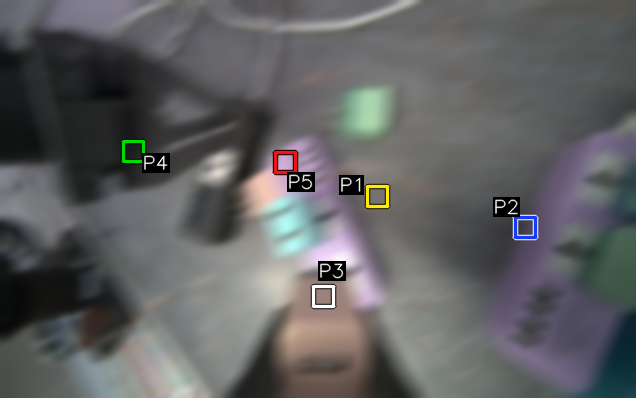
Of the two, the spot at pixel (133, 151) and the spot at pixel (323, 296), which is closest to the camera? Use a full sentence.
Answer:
The nearer to the camera, of the spot at pixel (133, 151) and the spot at pixel (323, 296), is the spot at pixel (323, 296).
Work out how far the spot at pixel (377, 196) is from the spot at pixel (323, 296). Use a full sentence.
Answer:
The vector from the spot at pixel (377, 196) to the spot at pixel (323, 296) has a length of 15.9 centimeters.
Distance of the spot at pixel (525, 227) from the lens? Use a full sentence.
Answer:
The depth of the spot at pixel (525, 227) is 18.3 centimeters.
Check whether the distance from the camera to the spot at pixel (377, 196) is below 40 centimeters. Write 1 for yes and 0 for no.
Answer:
1
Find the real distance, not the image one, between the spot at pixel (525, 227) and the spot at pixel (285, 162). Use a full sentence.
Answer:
In the real scene, the spot at pixel (525, 227) and the spot at pixel (285, 162) are separated by 21.4 centimeters, point to point.
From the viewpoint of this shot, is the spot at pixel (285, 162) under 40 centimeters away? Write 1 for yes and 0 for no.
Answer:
1
